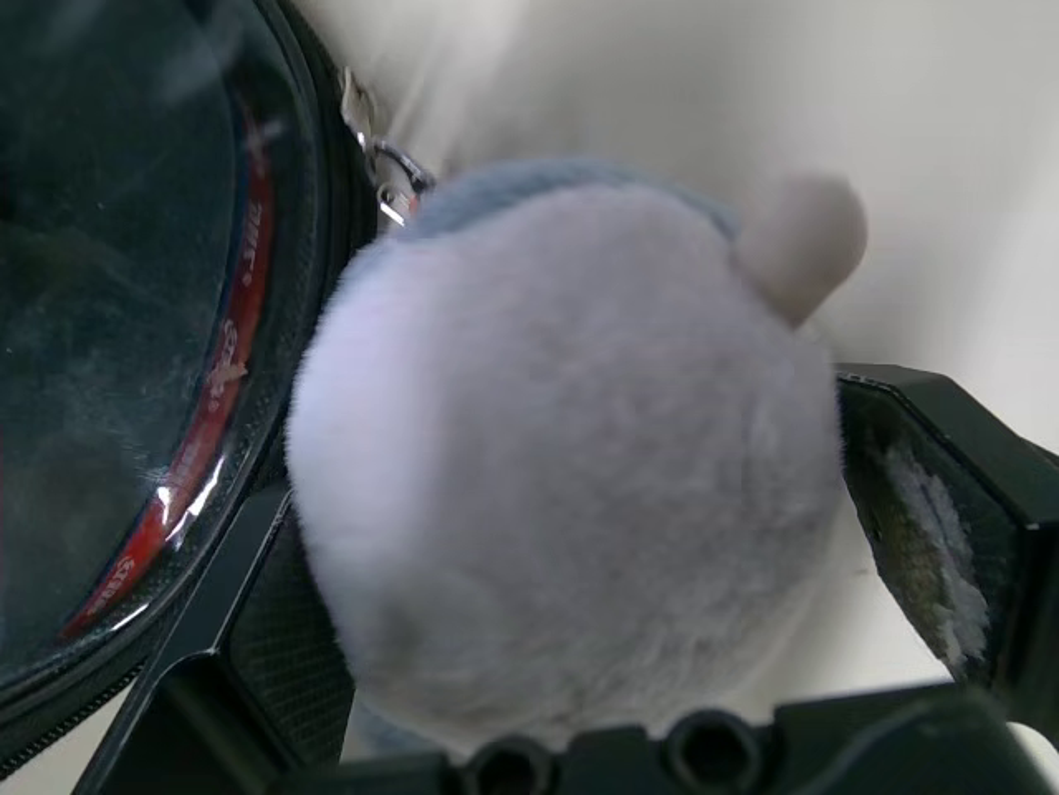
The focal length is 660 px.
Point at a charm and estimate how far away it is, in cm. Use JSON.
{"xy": [579, 448], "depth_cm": 6.6}
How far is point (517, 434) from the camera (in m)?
0.065
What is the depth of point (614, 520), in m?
0.067
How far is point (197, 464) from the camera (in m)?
0.103
